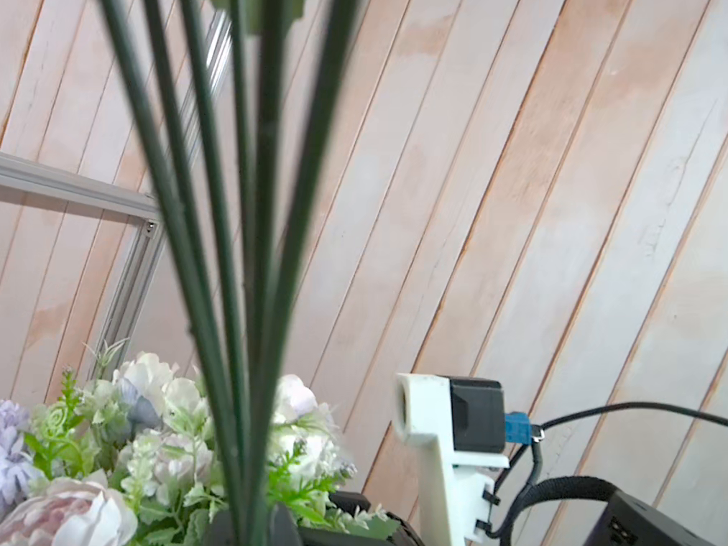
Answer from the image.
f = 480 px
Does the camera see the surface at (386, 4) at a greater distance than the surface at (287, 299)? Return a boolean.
true
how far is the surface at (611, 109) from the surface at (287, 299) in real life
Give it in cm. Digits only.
68.5
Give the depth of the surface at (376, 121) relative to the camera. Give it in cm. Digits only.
70.6
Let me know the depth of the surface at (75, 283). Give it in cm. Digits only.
64.5
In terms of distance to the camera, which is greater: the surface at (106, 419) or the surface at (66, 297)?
surface at (66, 297)
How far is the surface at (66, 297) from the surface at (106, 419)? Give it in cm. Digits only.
52.3
